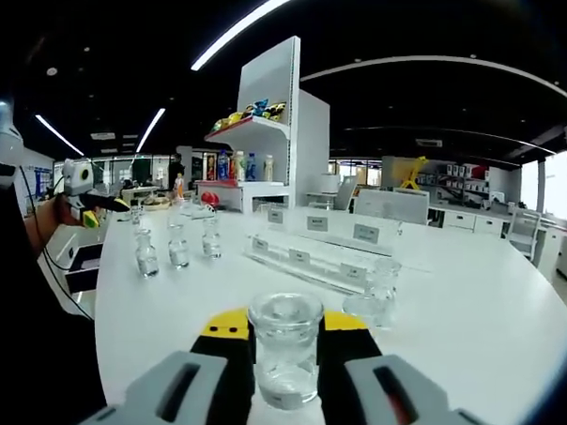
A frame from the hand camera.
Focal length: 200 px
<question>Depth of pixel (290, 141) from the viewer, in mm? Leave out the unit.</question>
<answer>1208</answer>
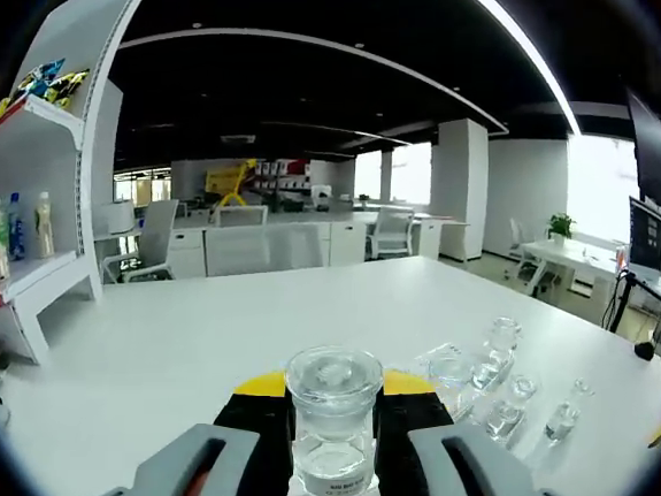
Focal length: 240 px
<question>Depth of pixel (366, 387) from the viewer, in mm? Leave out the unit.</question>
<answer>76</answer>
